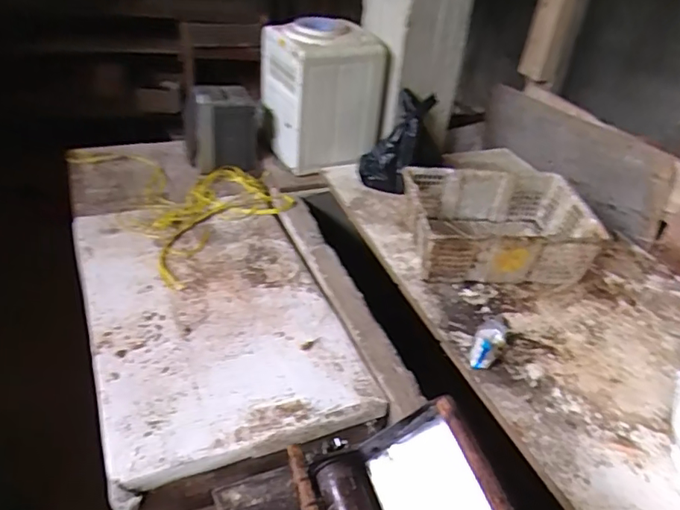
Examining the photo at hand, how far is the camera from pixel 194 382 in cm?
111.9

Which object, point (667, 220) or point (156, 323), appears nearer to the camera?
point (156, 323)

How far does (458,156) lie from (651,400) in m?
1.212

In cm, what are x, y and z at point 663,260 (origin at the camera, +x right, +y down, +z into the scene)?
(94.6, 1.6, 160.4)

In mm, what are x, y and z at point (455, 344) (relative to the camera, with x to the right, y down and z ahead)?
(264, 204, 1248)

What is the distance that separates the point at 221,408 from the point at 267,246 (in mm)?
550

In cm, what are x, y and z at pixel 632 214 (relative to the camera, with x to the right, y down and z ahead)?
(94.2, -13.1, 176.7)

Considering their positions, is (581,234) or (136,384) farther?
(581,234)

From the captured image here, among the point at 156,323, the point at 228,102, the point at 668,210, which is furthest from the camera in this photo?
the point at 228,102

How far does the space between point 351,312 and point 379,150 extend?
2.062ft

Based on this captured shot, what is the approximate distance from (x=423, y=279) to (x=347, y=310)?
22.3 centimetres

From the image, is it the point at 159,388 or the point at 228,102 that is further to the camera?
the point at 228,102

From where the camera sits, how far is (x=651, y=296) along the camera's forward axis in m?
1.455

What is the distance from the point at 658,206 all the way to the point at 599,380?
26.22 inches

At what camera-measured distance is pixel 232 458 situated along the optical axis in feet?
3.337

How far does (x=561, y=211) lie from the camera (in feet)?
5.188

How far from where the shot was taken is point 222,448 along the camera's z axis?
39.80 inches

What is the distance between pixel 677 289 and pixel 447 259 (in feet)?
2.192

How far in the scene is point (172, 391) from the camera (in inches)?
43.39

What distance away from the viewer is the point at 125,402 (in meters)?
1.068

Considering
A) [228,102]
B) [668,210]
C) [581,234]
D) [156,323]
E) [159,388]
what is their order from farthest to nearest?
[228,102] > [668,210] > [581,234] > [156,323] > [159,388]

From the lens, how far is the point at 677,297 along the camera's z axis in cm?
146.6

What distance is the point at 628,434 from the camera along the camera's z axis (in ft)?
3.539
